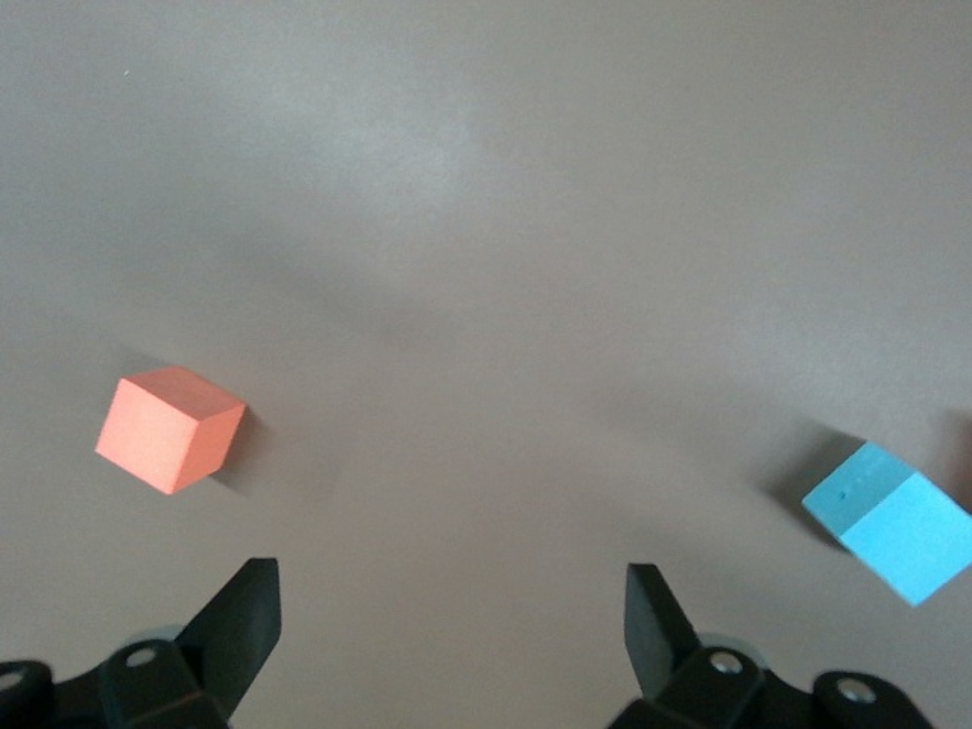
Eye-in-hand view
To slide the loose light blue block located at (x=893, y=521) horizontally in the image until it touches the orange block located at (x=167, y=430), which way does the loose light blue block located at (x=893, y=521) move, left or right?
left
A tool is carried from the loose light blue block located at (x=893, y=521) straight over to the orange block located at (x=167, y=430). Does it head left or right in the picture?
left
